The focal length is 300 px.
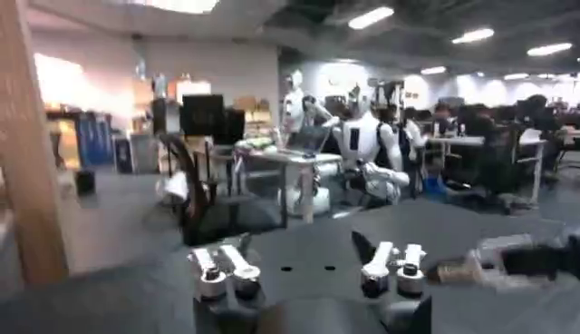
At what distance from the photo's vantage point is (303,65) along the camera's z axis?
19.560 feet

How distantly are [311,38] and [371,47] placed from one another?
1.18 metres

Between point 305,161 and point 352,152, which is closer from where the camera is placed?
point 305,161

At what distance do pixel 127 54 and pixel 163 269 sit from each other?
6.25 metres

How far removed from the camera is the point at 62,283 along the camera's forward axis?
50.5cm

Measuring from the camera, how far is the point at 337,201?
3510 mm

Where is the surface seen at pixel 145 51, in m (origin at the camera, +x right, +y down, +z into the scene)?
(-2.728, -2.218, 5.693)

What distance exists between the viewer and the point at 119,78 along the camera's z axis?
5619mm

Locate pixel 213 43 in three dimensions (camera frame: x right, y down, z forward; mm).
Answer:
(-1462, -2432, 5847)

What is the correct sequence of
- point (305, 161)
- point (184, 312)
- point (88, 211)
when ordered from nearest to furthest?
point (184, 312) < point (305, 161) < point (88, 211)

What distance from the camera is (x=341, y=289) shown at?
46.6cm

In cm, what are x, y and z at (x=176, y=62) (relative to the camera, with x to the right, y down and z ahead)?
(-216.6, -203.6, 577.9)

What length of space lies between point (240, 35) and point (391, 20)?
2929 millimetres

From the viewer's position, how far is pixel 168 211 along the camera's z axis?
360.0cm

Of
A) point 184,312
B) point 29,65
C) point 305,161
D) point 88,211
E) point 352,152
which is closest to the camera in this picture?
point 184,312

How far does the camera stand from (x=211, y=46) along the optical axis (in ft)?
19.18

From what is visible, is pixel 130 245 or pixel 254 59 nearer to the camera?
pixel 130 245

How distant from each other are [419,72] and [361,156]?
410.8 cm

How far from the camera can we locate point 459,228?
0.69 meters

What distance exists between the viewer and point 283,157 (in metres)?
2.07

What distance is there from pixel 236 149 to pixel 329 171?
81.0 centimetres

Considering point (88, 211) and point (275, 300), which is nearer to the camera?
point (275, 300)

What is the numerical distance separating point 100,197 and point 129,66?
278.3 centimetres
